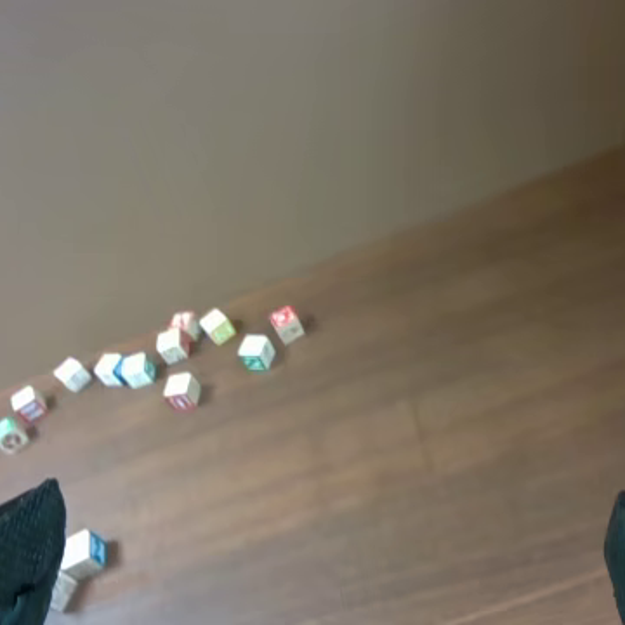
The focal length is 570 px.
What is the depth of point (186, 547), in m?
0.54
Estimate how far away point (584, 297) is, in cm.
60.6
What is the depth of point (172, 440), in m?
0.64
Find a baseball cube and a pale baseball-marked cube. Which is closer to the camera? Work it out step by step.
Baseball cube: pixel (184, 388), depth: about 65.9 cm
Pale baseball-marked cube: pixel (87, 549), depth: about 53.7 cm
Depths: 53.7 < 65.9
Closer to the camera: pale baseball-marked cube
